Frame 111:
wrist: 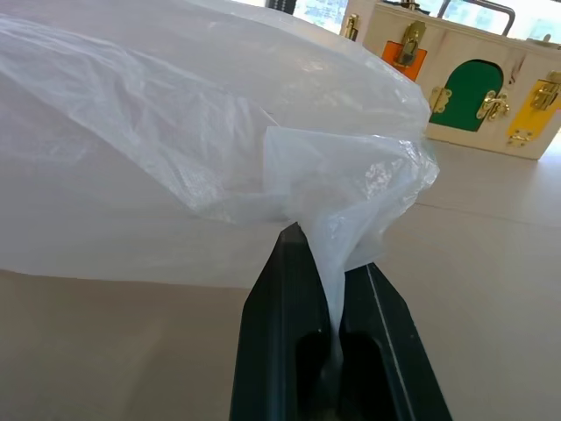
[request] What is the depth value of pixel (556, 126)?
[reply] Approximately 44 centimeters.
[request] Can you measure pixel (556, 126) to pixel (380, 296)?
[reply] It's about 52 centimeters.
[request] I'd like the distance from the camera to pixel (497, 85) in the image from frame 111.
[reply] Looks like 41 centimeters.
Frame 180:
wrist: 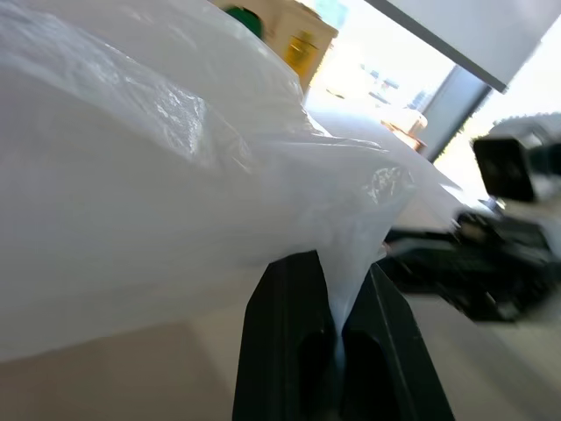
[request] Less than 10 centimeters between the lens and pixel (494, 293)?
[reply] No.
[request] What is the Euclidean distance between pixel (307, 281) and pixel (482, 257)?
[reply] My estimate is 15 centimeters.
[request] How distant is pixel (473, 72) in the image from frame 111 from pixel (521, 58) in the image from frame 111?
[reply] About 6 centimeters, straight-line.
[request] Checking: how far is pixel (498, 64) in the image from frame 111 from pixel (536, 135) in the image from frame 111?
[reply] About 12 centimeters, straight-line.
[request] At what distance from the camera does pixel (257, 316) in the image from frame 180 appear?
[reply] Depth: 7 centimeters.
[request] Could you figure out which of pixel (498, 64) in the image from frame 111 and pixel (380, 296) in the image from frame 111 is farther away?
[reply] It would be pixel (498, 64) in the image from frame 111.
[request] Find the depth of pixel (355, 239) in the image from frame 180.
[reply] Around 8 centimeters.
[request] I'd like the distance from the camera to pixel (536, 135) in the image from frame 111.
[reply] It's 45 centimeters away.
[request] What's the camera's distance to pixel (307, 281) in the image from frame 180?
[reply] I'd estimate 7 centimeters.
